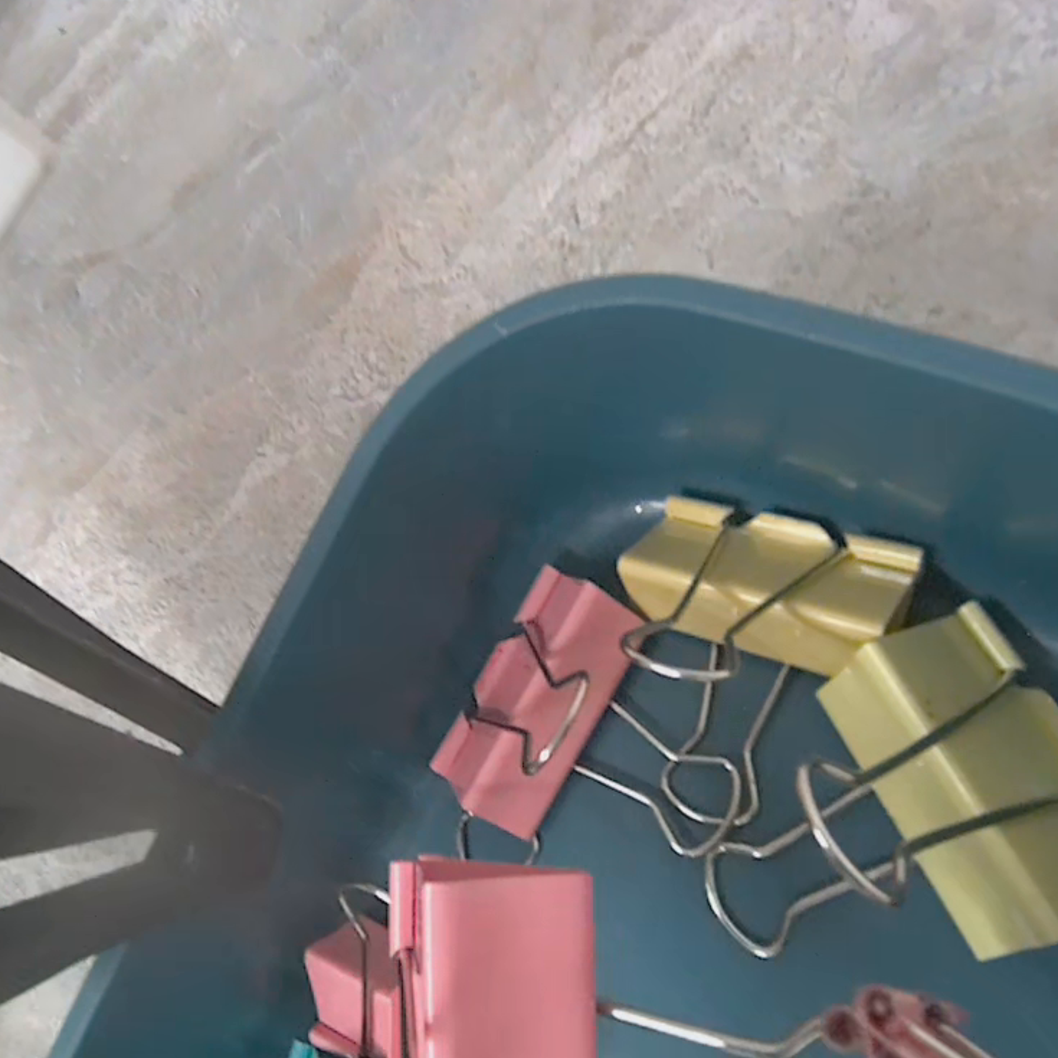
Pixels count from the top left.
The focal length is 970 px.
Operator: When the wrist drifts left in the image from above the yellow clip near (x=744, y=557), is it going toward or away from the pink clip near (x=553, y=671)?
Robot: toward
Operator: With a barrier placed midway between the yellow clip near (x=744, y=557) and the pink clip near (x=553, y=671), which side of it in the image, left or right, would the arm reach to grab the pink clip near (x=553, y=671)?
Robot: left
